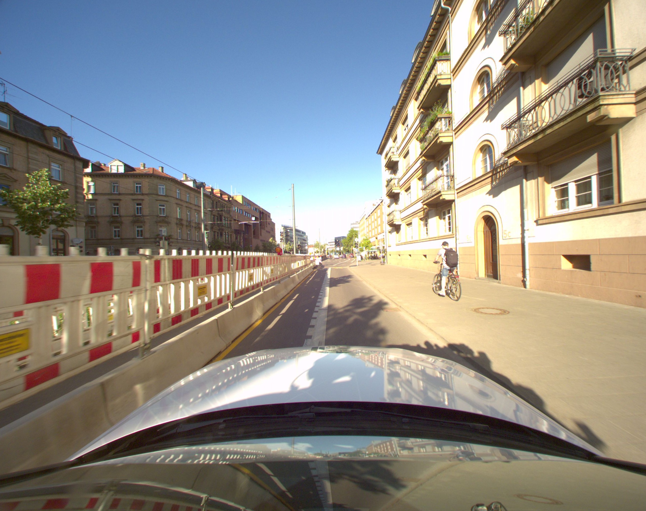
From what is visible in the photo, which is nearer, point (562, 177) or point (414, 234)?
point (562, 177)

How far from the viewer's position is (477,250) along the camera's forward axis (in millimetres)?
11592

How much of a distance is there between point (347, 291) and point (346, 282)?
3273 mm

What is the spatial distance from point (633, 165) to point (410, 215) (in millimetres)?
15830

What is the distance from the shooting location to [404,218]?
22.9 meters

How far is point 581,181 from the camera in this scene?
22.4 feet

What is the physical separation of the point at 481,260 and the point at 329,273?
11199 millimetres

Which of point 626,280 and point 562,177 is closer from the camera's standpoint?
point 626,280

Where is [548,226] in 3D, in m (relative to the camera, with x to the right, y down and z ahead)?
(7.03, -0.86, 7.69)

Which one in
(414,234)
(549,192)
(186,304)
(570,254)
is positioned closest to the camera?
(186,304)

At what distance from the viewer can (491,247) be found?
11.0 meters

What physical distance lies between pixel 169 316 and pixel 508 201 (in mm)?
11363

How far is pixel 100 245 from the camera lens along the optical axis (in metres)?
39.8

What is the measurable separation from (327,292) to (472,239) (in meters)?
7.74

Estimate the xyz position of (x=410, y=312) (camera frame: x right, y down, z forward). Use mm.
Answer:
(2086, 1449, 6112)

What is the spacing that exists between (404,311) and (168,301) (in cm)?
541

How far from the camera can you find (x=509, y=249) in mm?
9419

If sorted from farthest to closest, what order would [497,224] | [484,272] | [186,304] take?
[484,272] > [497,224] > [186,304]

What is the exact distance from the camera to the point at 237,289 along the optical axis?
16.4 ft

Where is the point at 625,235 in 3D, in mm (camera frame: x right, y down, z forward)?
(6964, -437, 5645)

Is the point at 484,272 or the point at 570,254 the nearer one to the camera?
the point at 570,254

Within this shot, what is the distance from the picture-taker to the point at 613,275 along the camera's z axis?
592 centimetres

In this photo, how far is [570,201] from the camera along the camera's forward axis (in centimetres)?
716
